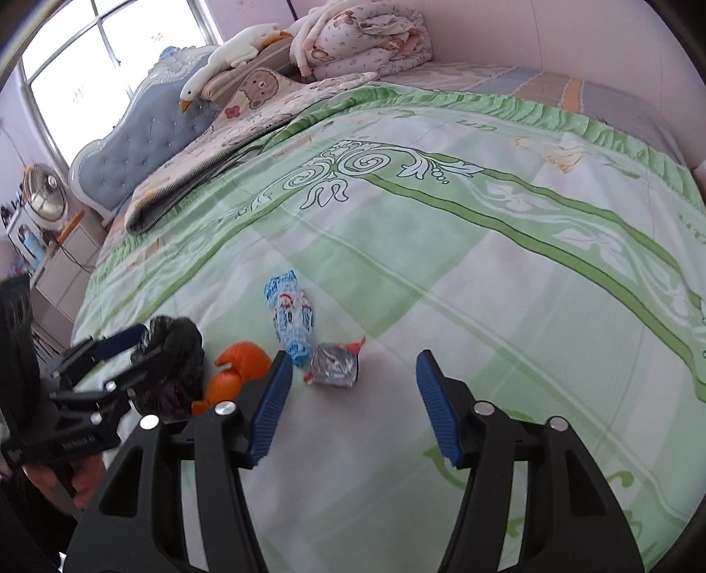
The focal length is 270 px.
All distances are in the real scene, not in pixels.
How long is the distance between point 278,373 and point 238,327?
0.120 meters

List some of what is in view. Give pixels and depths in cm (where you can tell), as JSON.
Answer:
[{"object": "blue headboard", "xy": [146, 146], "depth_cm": 116.3}, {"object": "orange peel", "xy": [238, 370], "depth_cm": 13.9}, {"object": "silver-and-red candy wrapper", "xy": [333, 366], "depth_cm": 13.6}, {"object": "fan", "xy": [44, 198]}, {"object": "blue-and-white wrapper", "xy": [291, 318], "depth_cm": 17.3}, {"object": "black bag", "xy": [172, 361], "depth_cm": 14.9}]

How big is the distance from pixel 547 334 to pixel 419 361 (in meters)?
0.083

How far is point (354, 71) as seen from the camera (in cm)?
91.9

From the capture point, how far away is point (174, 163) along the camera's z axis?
90.2cm

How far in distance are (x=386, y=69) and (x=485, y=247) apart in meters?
1.157

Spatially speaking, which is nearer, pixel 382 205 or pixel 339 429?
pixel 339 429

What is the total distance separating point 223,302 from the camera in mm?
232

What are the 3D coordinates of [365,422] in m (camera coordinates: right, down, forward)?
(0.005, 0.072, 0.130)

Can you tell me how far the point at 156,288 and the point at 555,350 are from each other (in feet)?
1.375

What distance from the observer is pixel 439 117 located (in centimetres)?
38.4

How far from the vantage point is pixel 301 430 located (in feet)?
0.442

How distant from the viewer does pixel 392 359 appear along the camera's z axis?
15.0 centimetres

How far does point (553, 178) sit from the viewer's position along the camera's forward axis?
213 mm

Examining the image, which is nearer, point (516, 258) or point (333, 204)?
point (516, 258)

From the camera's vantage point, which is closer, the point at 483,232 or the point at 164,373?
the point at 164,373

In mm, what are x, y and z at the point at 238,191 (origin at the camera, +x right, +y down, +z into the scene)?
(-196, -160, 408)

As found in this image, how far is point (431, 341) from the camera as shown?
0.492ft
